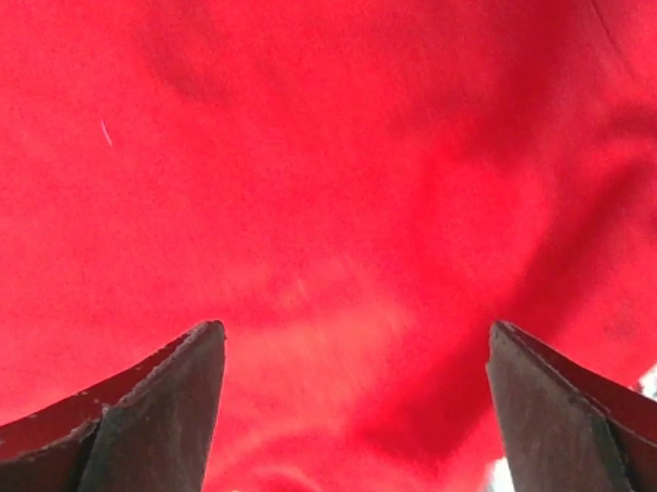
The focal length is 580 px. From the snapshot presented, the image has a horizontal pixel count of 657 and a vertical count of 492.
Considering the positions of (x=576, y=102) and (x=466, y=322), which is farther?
(x=466, y=322)

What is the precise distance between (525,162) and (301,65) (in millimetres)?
77

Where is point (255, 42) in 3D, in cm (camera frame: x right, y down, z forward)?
(-2.3, -6.4, 18.6)

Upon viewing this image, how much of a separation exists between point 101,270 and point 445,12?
0.533ft

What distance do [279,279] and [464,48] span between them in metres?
0.109

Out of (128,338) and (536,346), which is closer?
(536,346)

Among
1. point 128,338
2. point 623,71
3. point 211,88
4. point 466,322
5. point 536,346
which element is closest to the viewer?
point 536,346

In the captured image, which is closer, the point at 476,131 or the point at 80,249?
the point at 476,131

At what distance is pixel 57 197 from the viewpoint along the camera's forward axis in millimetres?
223

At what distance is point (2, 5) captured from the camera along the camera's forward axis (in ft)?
0.622

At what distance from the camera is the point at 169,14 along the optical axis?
0.185 meters

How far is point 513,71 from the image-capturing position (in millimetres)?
178

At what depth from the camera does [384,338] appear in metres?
0.235

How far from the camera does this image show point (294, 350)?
24.7cm

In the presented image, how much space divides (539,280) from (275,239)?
0.097 m

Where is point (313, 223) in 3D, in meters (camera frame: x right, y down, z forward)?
(-0.005, -0.008, 0.214)

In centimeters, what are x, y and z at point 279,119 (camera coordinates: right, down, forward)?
(-1.6, -4.2, 19.7)

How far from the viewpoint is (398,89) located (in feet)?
0.611

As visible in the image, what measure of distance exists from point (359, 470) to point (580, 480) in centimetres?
18.9

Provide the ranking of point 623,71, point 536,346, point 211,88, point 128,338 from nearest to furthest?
1. point 536,346
2. point 623,71
3. point 211,88
4. point 128,338

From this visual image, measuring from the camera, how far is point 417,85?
0.185 meters

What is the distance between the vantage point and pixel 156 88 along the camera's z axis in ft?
0.646

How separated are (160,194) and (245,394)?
0.100 metres
